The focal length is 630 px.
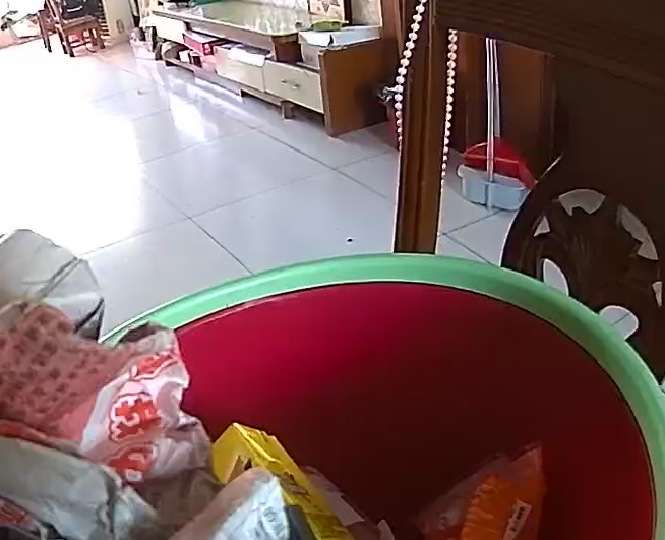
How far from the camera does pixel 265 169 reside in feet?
7.789

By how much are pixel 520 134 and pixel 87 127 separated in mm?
2061

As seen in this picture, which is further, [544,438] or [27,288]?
[544,438]

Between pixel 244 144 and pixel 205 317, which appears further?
pixel 244 144

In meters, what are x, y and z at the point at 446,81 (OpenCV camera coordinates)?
(0.106, -0.162, 0.525)

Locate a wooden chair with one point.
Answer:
(653, 61)

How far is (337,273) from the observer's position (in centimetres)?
30.7

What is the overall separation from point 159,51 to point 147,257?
7.994 feet

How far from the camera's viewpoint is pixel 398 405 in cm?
32.4

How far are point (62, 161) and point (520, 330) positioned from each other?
2.712 meters

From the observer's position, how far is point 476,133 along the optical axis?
2333mm

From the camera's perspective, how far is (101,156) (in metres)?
2.618

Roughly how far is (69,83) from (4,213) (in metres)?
1.886

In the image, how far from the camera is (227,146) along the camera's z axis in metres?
2.591

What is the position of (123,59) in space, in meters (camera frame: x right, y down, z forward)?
(-1.402, -1.555, 4.170)

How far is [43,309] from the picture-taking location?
94 millimetres

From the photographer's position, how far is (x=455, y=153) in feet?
7.804
